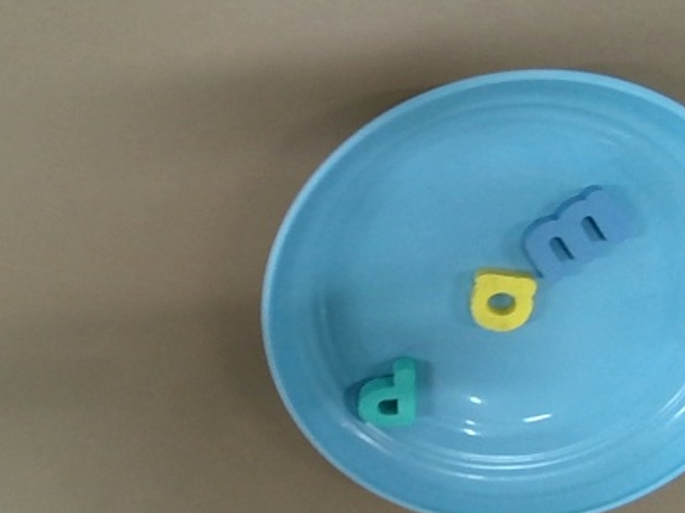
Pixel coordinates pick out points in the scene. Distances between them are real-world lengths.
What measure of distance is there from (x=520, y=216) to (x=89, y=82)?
0.567 ft

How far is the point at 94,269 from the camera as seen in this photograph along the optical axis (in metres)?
0.286

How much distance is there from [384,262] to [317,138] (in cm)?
5.5

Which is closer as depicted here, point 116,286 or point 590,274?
point 590,274

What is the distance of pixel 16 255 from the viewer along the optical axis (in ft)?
0.939

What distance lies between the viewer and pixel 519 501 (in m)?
0.288

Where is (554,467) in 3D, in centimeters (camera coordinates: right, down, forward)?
(9.5, 9.4, 28.7)

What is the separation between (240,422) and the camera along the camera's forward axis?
1.018 ft

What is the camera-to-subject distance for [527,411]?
0.285 meters

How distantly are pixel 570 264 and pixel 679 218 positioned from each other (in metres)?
0.042

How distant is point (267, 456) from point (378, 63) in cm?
18.9

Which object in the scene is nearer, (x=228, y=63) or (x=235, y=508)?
(x=228, y=63)

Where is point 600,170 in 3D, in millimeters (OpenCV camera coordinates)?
(95, -31, 243)

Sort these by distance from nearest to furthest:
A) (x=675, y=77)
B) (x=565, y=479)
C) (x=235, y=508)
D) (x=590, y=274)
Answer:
(x=675, y=77) < (x=590, y=274) < (x=565, y=479) < (x=235, y=508)

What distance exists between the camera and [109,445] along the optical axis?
0.322 meters

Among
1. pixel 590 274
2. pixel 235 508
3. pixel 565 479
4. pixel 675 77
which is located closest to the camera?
pixel 675 77

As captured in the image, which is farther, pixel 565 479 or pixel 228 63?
pixel 565 479

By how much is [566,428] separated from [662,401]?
4.1 cm

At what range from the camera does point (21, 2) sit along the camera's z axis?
0.247 m

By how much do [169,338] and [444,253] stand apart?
129mm

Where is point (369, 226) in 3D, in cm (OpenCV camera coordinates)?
(1.1, -1.1, 25.7)

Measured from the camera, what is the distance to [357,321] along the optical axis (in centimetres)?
27.4

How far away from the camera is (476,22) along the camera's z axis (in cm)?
23.6
